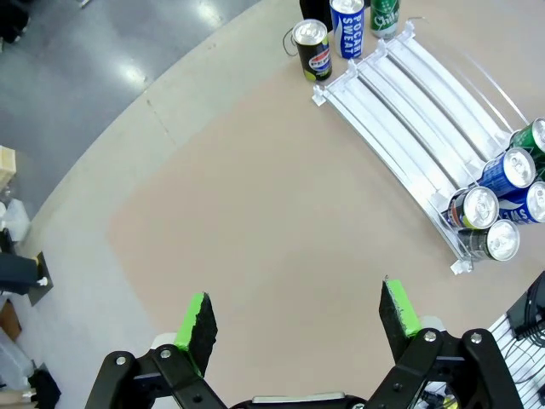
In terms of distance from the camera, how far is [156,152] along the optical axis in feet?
5.234

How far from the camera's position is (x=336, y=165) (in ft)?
1.601

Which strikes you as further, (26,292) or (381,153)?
(26,292)

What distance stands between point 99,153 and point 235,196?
159.1cm

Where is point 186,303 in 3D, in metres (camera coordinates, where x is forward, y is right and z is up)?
(0.519, -0.152, -0.171)

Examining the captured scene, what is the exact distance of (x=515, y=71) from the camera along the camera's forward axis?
1.399 ft

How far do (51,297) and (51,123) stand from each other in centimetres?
129.3

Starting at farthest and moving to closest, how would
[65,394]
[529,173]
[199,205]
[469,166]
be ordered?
[65,394]
[199,205]
[469,166]
[529,173]

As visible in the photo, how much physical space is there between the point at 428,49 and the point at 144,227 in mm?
639

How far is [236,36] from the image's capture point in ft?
5.218

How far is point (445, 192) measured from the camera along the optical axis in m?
0.436

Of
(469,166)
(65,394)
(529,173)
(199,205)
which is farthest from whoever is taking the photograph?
(65,394)

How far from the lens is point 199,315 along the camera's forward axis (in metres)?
0.127

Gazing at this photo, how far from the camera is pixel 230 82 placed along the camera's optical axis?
1.552 metres

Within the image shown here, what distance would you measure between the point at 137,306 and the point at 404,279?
1469 mm

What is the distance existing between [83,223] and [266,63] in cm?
143.1

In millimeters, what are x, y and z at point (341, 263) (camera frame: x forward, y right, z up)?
(469, 108, -87)

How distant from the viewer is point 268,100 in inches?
20.76

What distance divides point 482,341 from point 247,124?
1.645 ft

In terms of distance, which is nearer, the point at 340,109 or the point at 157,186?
the point at 340,109

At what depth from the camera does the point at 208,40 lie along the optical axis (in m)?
1.629

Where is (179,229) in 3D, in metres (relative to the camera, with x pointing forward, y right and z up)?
(0.538, -0.167, -0.039)
